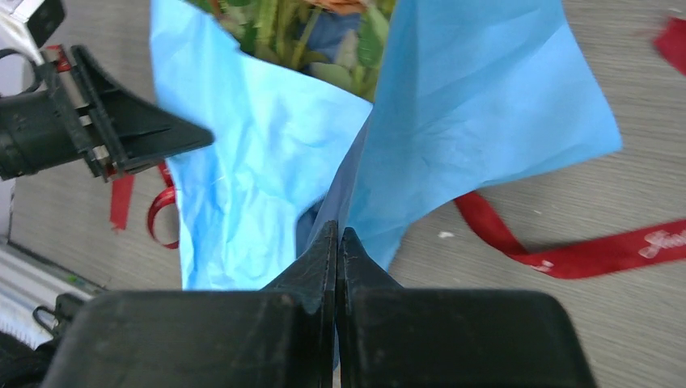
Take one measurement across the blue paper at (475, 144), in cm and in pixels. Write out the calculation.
Physical size ≈ 31.9 cm
Opposite edges: (214, 144), (620, 144)
Apparent size = 620 − 214 = 406 px
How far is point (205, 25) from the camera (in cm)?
30.9
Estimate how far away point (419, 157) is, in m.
0.249
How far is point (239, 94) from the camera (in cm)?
30.0
